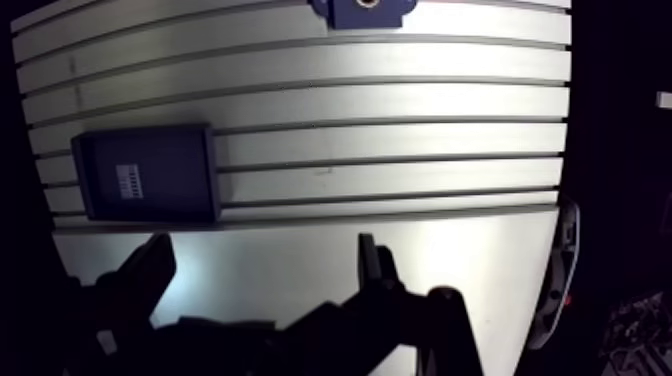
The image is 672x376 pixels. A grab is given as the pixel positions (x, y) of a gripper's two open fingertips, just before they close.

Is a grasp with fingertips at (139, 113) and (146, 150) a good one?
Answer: Yes

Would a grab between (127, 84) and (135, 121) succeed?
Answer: No

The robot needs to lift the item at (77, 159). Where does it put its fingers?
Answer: [[139, 121], [141, 144]]

